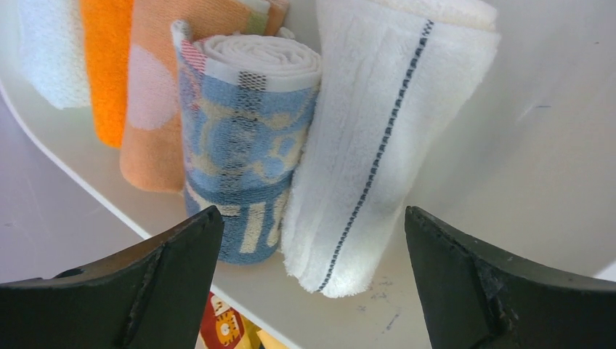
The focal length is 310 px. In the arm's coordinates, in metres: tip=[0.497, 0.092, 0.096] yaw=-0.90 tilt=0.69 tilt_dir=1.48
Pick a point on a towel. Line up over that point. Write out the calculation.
Towel: pixel (407, 62)
Where the gripper would land: (325, 204)
Error right in the image ≈ 0.033 m
Error up in the image ≈ 0.069 m
Image right, in the arm's axes = (cos(yaw), sin(yaw)) = (cos(-0.90), sin(-0.90)) = (0.622, -0.783)
Image up, in the arm's axes = (-sin(yaw), cos(yaw)) = (0.783, 0.622)
Move = error right × image right + error up × image up = 0.033 × (0.622, -0.783) + 0.069 × (0.783, 0.622) = (0.075, 0.017) m
New position = tip + move = (0.497, 0.092) + (0.075, 0.017) = (0.572, 0.109) m
Length of the move = √(0.075² + 0.017²) = 0.077 m
Lined up to begin with (within 0.02 m)? 0.077 ≥ 0.02, so no
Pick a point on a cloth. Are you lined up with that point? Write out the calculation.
Cloth: pixel (52, 58)
Where the gripper would land: (325, 204)
Error right in the image ≈ -0.210 m
Error up in the image ≈ 0.065 m
Image right, in the arm's axes = (cos(yaw), sin(yaw)) = (cos(-0.90), sin(-0.90)) = (0.622, -0.783)
Image up, in the arm's axes = (-sin(yaw), cos(yaw)) = (0.783, 0.622)
Move = error right × image right + error up × image up = -0.210 × (0.622, -0.783) + 0.065 × (0.783, 0.622) = (-0.080, 0.205) m
New position = tip + move = (0.497, 0.092) + (-0.080, 0.205) = (0.417, 0.297) m
Length of the move = √((-0.080)² + 0.205²) = 0.220 m
Lined up (within 0.02 m)? 0.220 ≥ 0.02, so no
